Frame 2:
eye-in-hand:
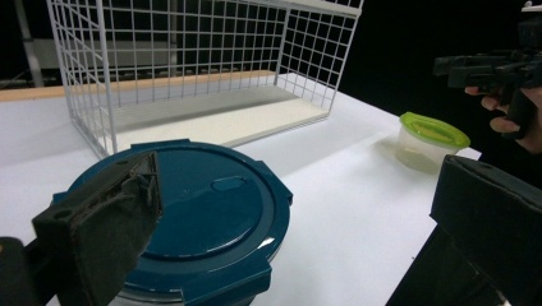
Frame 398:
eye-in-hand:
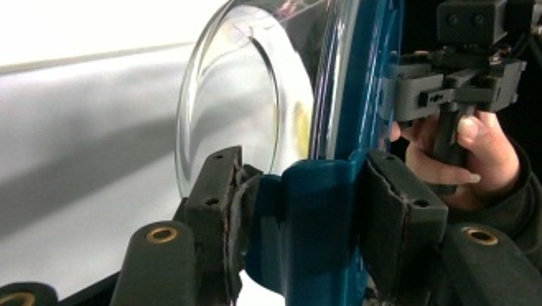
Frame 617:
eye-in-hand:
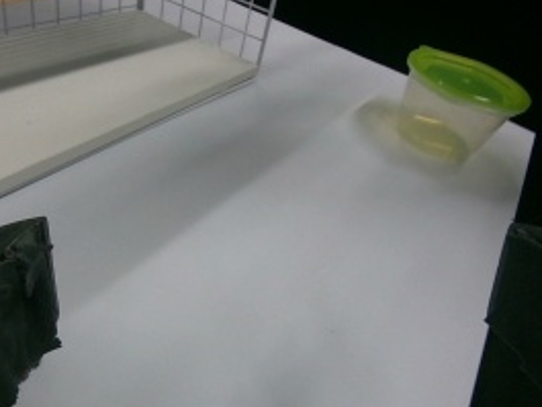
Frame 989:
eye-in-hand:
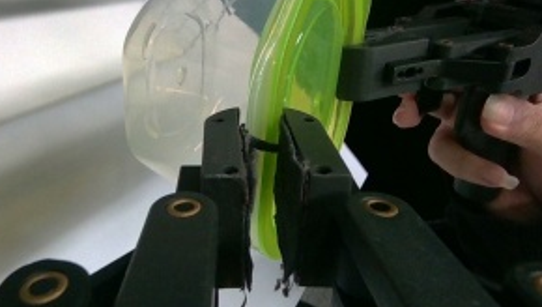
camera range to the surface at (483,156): 9.5 inches
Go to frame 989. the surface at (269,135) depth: 4.2 inches
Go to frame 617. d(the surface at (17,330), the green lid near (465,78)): 16.6 inches
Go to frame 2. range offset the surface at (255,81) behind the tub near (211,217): 19.1 inches
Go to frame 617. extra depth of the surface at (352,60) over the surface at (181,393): 14.6 inches
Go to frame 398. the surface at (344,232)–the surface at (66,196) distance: 7.0 inches
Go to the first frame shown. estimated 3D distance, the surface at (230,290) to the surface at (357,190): 9.9 inches
